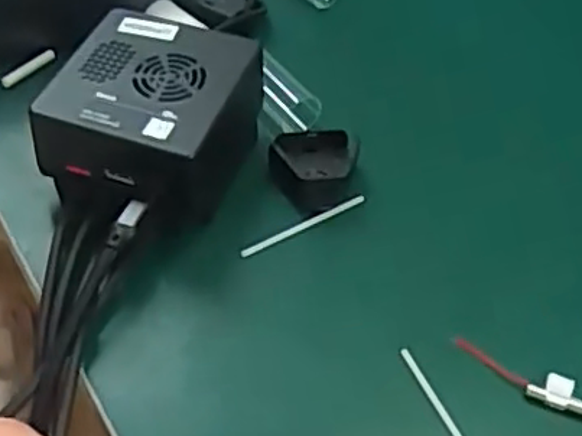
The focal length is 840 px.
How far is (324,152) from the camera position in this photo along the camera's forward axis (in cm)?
37.4

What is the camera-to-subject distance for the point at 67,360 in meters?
0.308

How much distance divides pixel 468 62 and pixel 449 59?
1.0 cm

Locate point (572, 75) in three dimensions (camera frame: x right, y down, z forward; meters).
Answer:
(0.152, -0.077, 0.454)

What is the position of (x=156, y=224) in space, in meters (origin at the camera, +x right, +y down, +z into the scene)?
(-0.055, 0.002, 0.338)

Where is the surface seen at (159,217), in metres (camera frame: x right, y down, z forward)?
(-0.053, 0.000, 0.337)

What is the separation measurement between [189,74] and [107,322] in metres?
0.104

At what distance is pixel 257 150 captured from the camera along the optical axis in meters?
0.383

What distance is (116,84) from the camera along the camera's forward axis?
0.337m

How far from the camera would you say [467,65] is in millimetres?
467

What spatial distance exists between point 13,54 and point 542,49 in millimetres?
284

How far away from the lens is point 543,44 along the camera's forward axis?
0.464 metres

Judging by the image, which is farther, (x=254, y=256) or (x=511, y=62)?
(x=511, y=62)

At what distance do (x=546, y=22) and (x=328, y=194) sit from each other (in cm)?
19.7

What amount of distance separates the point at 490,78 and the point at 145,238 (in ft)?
0.751

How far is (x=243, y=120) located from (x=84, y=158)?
73 millimetres

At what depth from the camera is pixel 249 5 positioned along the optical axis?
427mm

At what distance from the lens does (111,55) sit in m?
0.348

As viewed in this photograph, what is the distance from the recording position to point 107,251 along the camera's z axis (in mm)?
310
